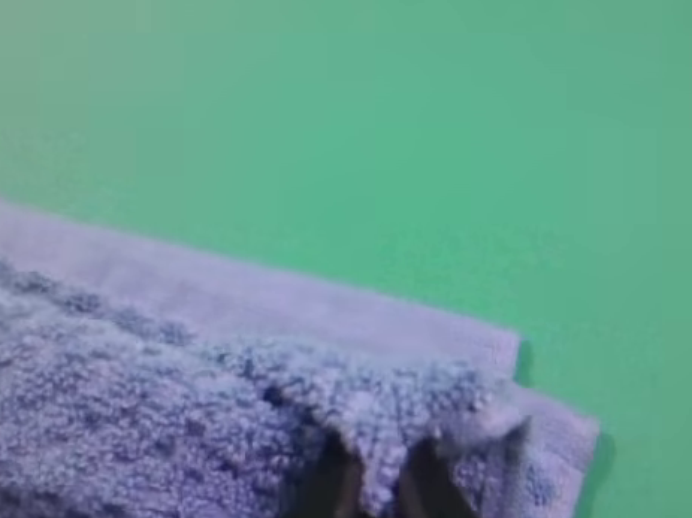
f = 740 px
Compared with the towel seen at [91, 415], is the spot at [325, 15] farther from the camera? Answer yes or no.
Yes.

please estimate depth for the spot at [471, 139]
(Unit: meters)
~0.213 meters.

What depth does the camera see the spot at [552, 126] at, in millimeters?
~215 millimeters.

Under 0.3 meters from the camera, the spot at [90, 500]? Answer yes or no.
Yes.

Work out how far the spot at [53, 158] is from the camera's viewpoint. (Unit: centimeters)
~20.7 centimeters.

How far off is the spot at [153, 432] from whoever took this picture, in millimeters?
~151 millimeters.

